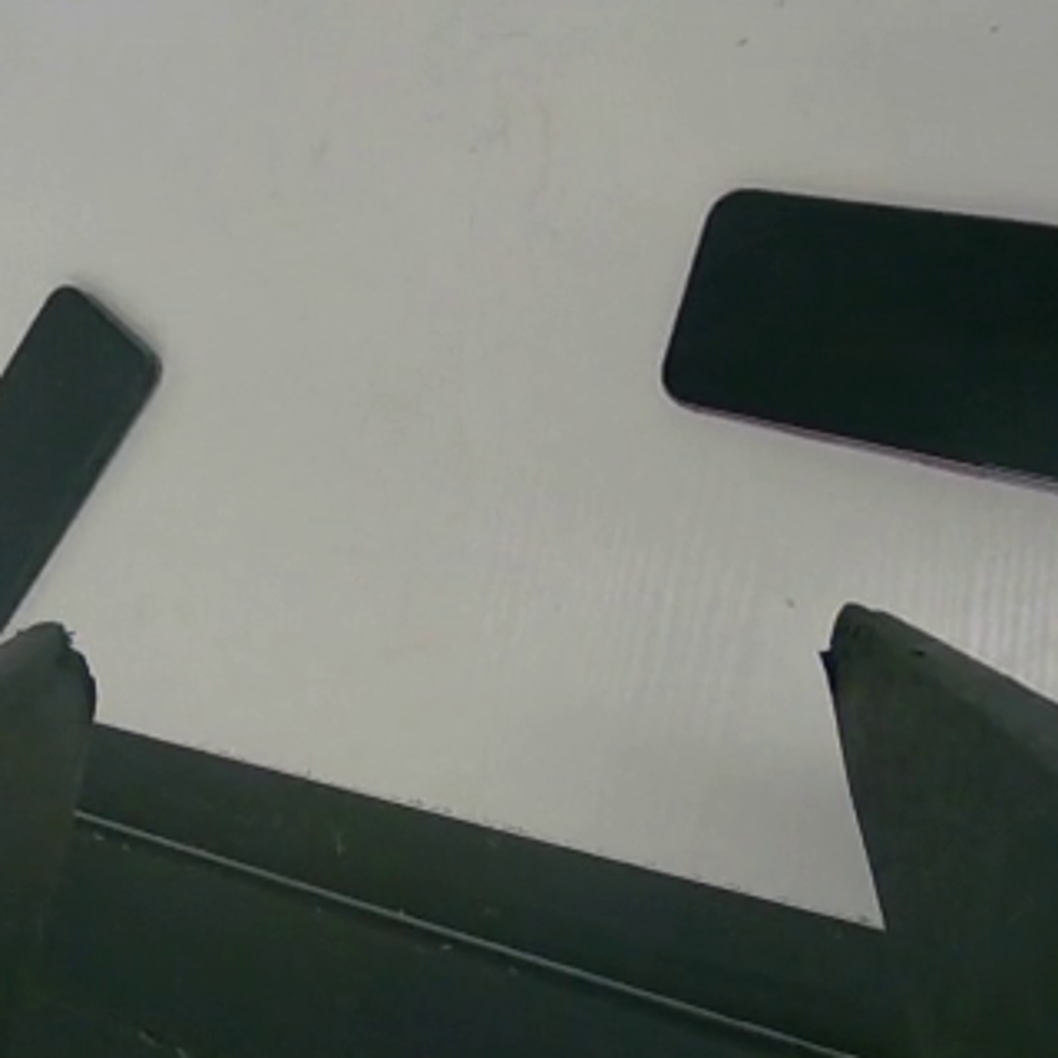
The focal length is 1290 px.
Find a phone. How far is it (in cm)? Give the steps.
Position in the image: (1006, 348)
Edge pixels: (922, 457), (967, 217)
Apparent span = sqrt((967 - 922)**2 + (457 - 217)**2) = 244 px
Physical span ~ 6.9 cm
Distance from the camera = focal length * physical span / apparent span = 1290 * 6.9 / 244 = 36.5 cm
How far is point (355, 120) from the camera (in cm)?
48.0
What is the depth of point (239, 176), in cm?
50.4
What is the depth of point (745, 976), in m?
0.363
